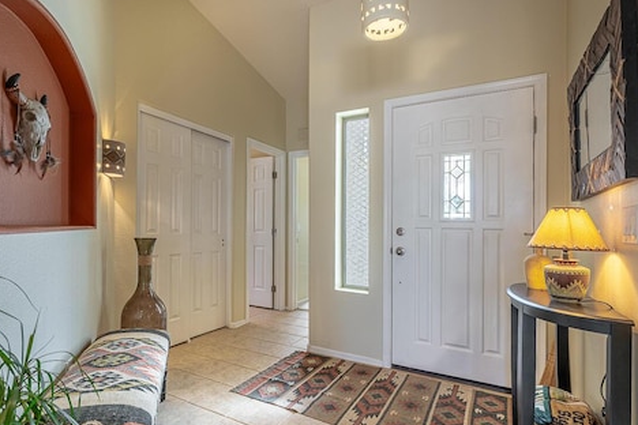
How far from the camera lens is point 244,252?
12.7 feet

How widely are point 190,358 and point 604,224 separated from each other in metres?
2.71

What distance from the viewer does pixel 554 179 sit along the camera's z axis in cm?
232

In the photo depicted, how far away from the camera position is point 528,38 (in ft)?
7.83

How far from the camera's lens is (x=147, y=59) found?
9.02 ft

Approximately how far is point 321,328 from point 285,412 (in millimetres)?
954

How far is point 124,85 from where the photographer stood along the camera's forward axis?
8.37ft

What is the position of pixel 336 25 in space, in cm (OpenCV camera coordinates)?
(12, -149, 293)

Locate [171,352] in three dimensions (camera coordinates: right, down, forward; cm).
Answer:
(-124, 117, 284)

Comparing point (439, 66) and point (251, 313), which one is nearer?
point (439, 66)

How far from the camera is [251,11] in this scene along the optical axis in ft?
10.8

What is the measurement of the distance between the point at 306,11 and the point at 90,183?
2293mm

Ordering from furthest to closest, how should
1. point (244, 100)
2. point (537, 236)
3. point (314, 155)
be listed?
point (244, 100), point (314, 155), point (537, 236)

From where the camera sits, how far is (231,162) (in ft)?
11.9

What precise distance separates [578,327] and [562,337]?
691 mm

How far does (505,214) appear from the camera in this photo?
2.41 metres

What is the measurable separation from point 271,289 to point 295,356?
5.40 ft

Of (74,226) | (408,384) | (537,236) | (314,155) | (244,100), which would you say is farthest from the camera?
(244,100)

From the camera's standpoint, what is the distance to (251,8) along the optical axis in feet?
10.7

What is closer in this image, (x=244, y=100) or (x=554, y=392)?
(x=554, y=392)

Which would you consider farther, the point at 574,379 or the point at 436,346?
the point at 436,346

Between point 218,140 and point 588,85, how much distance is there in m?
2.88

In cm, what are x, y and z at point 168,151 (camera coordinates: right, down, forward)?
(-129, -51, 296)
